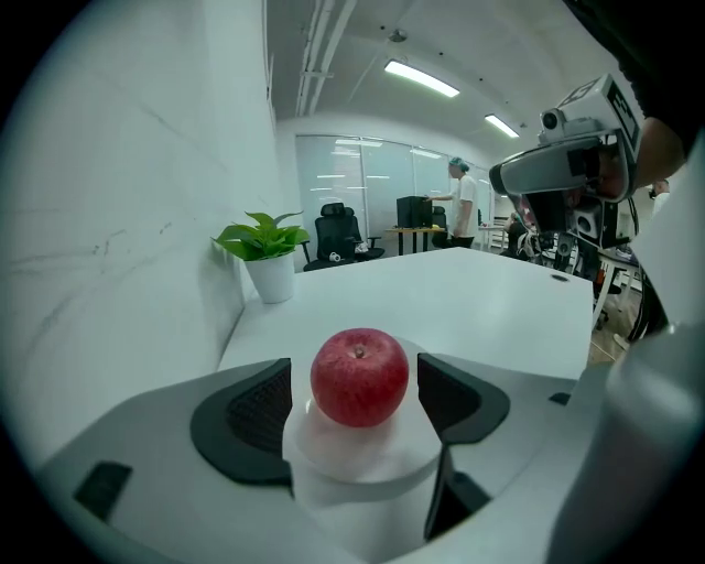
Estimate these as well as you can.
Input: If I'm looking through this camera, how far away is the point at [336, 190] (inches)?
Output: The depth is 103.2 inches.
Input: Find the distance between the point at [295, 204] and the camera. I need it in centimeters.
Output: Its depth is about 242.9 centimeters.
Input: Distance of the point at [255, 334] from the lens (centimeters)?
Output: 24.0 centimeters from the camera.
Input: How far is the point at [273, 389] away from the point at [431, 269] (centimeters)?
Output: That's roughly 50.9 centimeters.
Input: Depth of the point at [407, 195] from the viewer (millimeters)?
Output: 3071 millimeters from the camera.
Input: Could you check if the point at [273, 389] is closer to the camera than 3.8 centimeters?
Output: no
